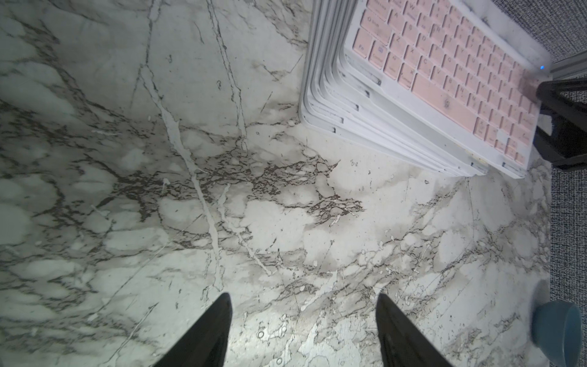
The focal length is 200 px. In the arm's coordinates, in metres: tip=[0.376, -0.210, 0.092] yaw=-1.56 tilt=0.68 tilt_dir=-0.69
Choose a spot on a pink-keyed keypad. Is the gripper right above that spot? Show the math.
Pink-keyed keypad: pixel (416, 40)
Spot straight below the gripper: (252, 255)
Error right in the picture ~ 0.132 m
Error up in the picture ~ 0.174 m
Picture right, in the arm's axes = (cos(yaw), sin(yaw)) = (cos(-1.56), sin(-1.56)) = (0.011, -1.000)
Picture up, in the arm's axes = (-sin(yaw), cos(yaw)) = (1.000, 0.011)
Move = error right * picture right + error up * picture up = 0.132 * (0.011, -1.000) + 0.174 * (1.000, 0.011) = (0.175, -0.130) m
Goal = tip + move = (0.376, -0.210) + (0.175, -0.130) = (0.551, -0.340) m
Distance to move = sqrt(0.175**2 + (-0.130)**2) = 0.218 m
Lined up (within 0.02 m)? 0.218 >= 0.02, so no
